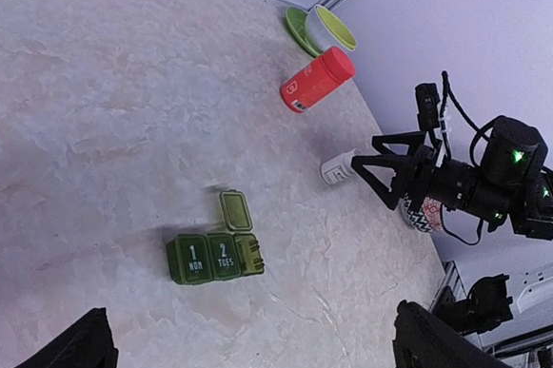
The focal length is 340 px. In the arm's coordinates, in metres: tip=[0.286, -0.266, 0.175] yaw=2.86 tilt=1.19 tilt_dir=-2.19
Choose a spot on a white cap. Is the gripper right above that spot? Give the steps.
White cap: pixel (336, 169)
Where the gripper would land: (105, 341)
Gap right in the image ~ 0.261 m
Gap up in the image ~ 0.237 m
Image right, in the arm's axes = (cos(yaw), sin(yaw)) = (cos(2.86), sin(2.86)) = (-0.961, 0.278)
Image up, in the arm's axes = (-sin(yaw), cos(yaw)) = (-0.278, -0.961)
Move = gap right * image right + gap up * image up = 0.261 * (-0.961, 0.278) + 0.237 * (-0.278, -0.961) = (-0.317, -0.155) m
Goal = tip + move = (0.286, -0.266) + (-0.317, -0.155) = (-0.031, -0.421) m
Distance to move = sqrt((-0.317)**2 + (-0.155)**2) = 0.353 m
Lined up (within 0.02 m)? 0.353 >= 0.02, so no
